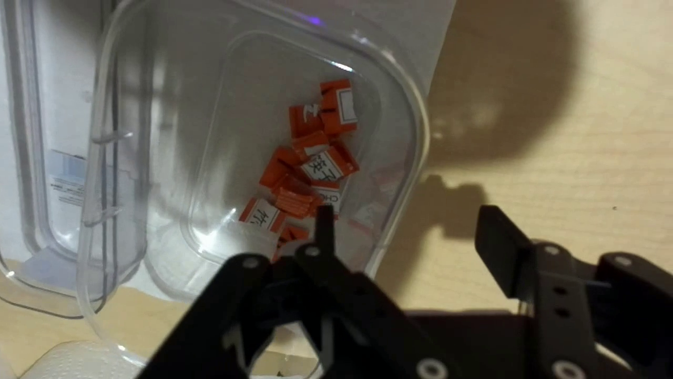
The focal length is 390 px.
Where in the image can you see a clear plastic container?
(273, 69)

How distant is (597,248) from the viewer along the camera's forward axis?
0.797 feet

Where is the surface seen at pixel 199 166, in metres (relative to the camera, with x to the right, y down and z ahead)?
(-0.088, -0.015, 0.245)

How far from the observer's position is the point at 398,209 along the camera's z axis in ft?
0.797

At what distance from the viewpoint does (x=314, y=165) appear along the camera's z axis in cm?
23.0

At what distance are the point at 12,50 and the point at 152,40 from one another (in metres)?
0.089

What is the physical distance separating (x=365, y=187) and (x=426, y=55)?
83mm

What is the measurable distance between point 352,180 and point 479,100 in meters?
0.086

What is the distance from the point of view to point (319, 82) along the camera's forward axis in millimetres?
218

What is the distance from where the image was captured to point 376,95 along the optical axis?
0.218m

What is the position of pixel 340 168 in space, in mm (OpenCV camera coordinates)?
(1, -13, 230)

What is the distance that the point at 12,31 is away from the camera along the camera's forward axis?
8.84 inches

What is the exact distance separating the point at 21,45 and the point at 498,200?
0.982ft

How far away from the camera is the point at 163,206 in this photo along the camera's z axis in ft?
0.848

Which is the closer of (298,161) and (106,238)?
(298,161)

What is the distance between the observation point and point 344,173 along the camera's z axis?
23.2 centimetres

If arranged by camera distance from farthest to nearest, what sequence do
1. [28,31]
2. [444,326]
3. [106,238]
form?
[106,238] > [28,31] > [444,326]

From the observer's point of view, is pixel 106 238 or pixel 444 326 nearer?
pixel 444 326
